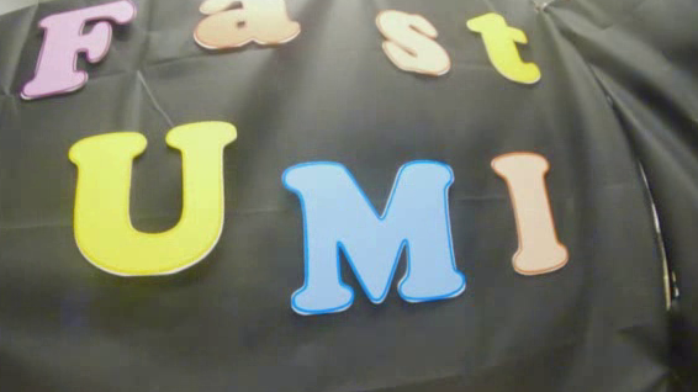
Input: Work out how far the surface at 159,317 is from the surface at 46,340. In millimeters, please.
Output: Approx. 240mm.
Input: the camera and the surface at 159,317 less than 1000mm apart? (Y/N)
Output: Y.
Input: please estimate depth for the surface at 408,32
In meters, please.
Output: Approx. 1.011m.
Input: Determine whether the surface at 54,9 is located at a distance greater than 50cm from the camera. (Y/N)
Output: Y.
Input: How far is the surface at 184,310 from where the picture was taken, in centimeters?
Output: Approx. 63.0cm.
